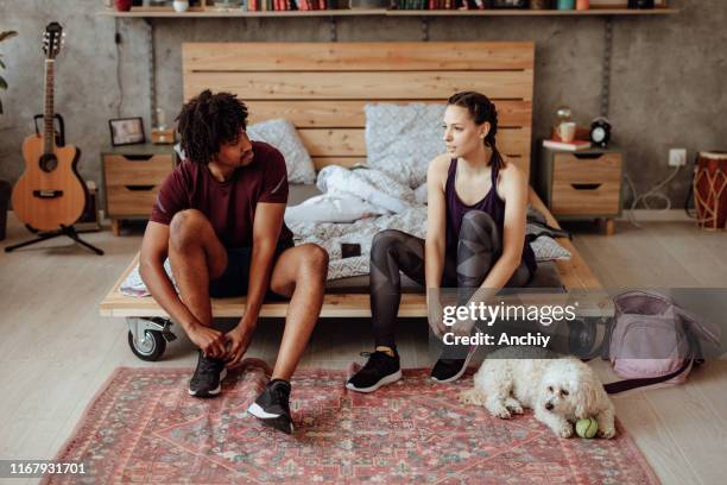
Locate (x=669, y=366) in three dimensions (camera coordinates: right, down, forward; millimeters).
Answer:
(946, 384, 2867)

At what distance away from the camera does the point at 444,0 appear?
4.47 m

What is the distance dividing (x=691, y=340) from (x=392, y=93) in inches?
85.9

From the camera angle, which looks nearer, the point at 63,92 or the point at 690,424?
the point at 690,424

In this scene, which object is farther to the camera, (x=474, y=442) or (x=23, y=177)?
(x=23, y=177)

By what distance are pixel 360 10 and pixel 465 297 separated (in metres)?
2.11

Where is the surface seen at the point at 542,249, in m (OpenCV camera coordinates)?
(0.63, 0.02, 3.28)

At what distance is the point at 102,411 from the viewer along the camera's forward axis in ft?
8.77

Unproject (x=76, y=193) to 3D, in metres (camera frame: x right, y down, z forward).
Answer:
(-1.33, -0.23, 4.29)

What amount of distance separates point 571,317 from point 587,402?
625 millimetres

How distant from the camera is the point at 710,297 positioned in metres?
3.56

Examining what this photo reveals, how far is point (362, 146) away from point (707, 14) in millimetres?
1858

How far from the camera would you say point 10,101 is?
15.5 ft

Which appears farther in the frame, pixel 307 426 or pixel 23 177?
pixel 23 177

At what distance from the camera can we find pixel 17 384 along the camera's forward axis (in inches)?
113

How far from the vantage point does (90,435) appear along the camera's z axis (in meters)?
2.53

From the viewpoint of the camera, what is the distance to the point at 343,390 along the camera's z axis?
2.82m

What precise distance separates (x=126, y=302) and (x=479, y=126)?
4.18 feet

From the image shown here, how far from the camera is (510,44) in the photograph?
461 cm

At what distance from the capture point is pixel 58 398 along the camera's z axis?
278cm

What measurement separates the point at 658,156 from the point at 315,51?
6.15ft
